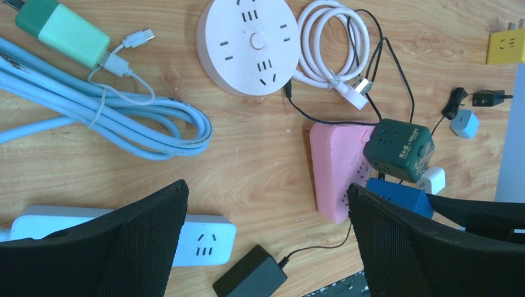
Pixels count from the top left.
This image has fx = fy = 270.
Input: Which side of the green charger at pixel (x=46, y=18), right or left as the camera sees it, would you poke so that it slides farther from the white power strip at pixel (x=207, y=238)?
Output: right
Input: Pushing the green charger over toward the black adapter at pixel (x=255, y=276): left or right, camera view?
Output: right
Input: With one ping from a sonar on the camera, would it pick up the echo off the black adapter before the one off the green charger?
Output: no
